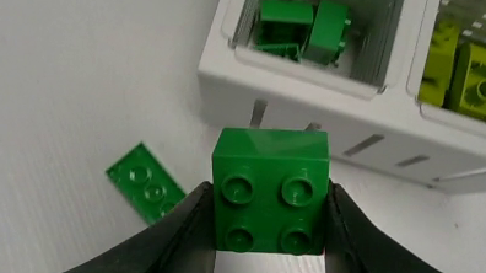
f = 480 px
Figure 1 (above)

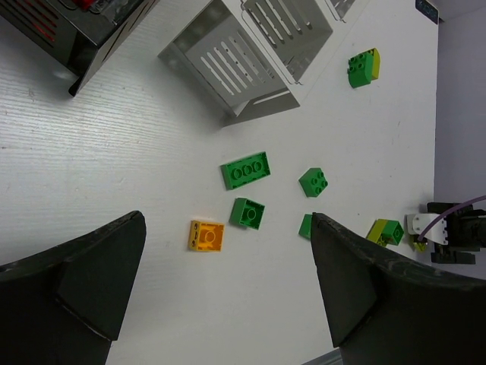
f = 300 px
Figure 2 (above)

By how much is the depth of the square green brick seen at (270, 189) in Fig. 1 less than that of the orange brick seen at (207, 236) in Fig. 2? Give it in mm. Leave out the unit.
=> 207
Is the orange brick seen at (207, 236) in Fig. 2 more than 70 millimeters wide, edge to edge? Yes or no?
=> No
